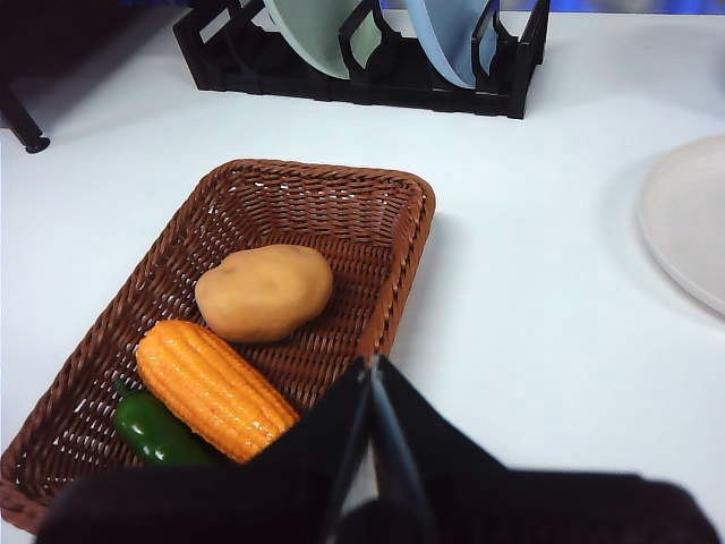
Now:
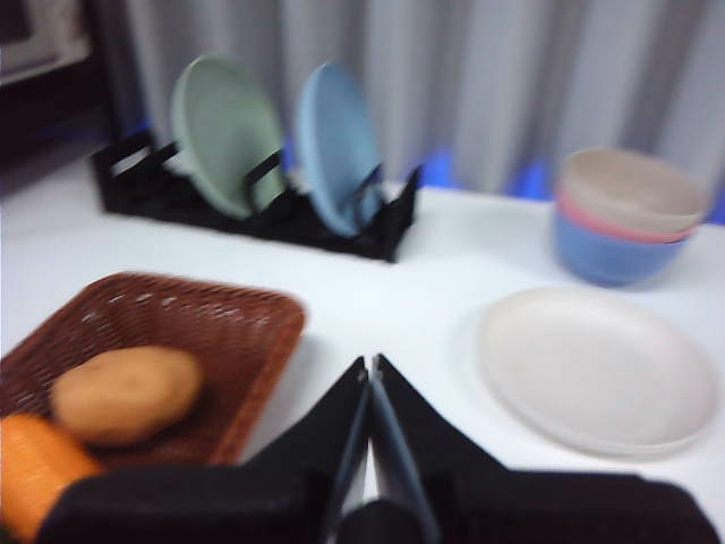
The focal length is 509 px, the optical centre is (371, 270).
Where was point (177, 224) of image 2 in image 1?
[274, 96]
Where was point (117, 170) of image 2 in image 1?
[204, 37]
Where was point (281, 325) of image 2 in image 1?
[405, 210]
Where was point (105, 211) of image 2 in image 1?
[201, 88]
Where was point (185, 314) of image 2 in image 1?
[303, 201]
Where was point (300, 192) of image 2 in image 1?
[401, 39]
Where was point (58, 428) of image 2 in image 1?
[208, 331]
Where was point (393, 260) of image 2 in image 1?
[521, 114]
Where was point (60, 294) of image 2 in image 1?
[176, 184]
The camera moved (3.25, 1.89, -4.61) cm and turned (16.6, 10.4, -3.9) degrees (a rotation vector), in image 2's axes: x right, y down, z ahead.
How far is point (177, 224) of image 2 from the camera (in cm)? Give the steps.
Match in image 1: (274, 96)
Lens distortion: small
With the camera's turn undone = (274, 96) rotated by (-16.6, -10.4, 3.9) degrees = (189, 236)
Shift in x = 189 − 177 = 12 px
Pixels from centre = 189 − 371 = -182 px
Depth = (focal length × move right − pixels from centre × move ahead) ÷ shift = (509 × 3.25 − (-182) × (-4.61)) ÷ 12 = (1654.25 − 839.02) ÷ 12 = 815.23 ÷ 12 = 67.9 cm
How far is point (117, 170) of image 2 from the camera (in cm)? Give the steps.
Match in image 1: (204, 37)
Lens distortion: small
With the camera's turn undone = (204, 37) rotated by (-16.6, -10.4, 3.9) degrees = (126, 175)
Shift in x = 126 − 117 = 9 px, too small to triangulate
Depth ≈ 74.8 cm
